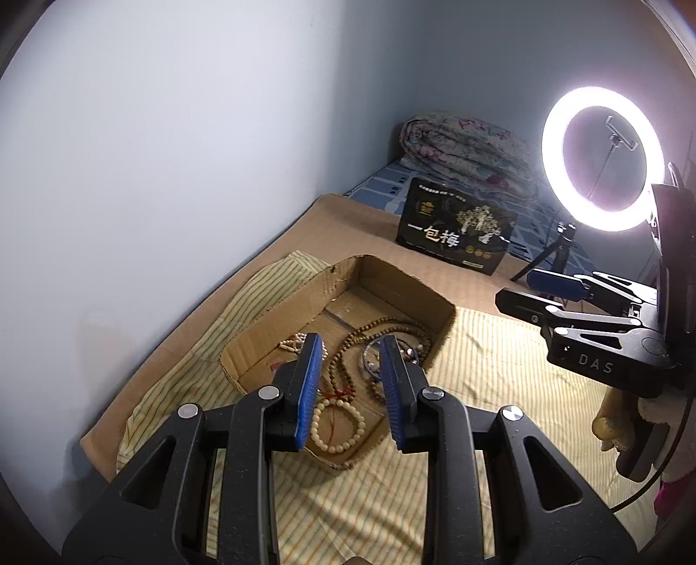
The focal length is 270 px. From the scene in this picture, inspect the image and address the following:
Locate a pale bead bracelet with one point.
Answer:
(338, 424)

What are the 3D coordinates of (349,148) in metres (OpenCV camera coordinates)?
(0.000, -0.360, 0.709)

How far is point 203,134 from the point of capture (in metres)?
0.27

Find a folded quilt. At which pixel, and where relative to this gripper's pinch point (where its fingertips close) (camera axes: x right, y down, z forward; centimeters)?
(470,153), offset (53.2, -56.8, 87.6)

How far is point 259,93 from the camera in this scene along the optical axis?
322 millimetres

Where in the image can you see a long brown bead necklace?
(386, 328)

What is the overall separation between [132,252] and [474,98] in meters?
1.53

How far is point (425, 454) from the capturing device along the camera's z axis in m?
0.24

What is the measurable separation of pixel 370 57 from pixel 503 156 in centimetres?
71.2

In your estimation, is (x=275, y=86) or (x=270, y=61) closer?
(x=270, y=61)

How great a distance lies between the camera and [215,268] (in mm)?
390

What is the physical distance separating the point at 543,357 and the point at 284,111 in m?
0.62

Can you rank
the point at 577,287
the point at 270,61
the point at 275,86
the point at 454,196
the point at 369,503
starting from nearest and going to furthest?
1. the point at 577,287
2. the point at 369,503
3. the point at 270,61
4. the point at 275,86
5. the point at 454,196

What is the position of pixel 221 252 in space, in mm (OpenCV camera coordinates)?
(-204, -36, 394)

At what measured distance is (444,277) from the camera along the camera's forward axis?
0.50 meters

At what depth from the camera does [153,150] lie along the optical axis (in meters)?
0.21

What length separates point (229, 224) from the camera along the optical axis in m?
0.39

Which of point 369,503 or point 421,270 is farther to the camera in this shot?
point 421,270

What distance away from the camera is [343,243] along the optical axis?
535 millimetres

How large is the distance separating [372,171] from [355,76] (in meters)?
0.46
